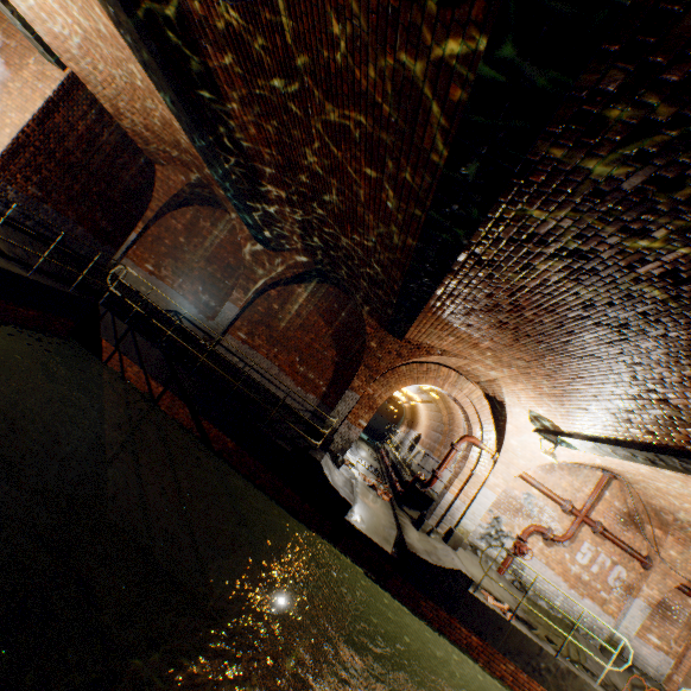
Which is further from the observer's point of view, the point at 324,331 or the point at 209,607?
the point at 324,331

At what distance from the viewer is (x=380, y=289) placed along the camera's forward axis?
901 centimetres

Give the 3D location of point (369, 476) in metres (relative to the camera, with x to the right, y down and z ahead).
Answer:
(1.00, 5.55, 16.14)

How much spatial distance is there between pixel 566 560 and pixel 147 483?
12.2 metres

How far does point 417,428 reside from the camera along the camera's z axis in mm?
27203

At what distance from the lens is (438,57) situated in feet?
9.23

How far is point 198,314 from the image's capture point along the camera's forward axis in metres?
12.9

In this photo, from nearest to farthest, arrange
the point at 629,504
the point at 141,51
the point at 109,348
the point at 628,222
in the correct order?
the point at 628,222 < the point at 141,51 < the point at 109,348 < the point at 629,504

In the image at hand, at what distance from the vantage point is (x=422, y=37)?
2803mm

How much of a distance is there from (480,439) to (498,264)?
8.51 metres

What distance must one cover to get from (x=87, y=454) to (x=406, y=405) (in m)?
27.1

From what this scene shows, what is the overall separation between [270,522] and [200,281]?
8.20 m

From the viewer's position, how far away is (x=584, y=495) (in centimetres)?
1166

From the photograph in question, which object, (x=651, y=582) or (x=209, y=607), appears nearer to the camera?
(x=209, y=607)

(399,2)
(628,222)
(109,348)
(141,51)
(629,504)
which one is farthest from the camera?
(629,504)

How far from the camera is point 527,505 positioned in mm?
11674

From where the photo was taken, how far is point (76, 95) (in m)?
9.13

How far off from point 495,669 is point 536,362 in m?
7.41

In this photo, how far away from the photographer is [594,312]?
16.0 ft

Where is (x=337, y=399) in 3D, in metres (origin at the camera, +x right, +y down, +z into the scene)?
(-0.27, 1.75, 12.33)

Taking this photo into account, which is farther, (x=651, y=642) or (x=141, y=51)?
(x=651, y=642)

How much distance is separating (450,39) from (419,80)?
1.72 ft

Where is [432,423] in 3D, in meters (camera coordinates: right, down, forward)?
(5.02, 4.51, 22.26)
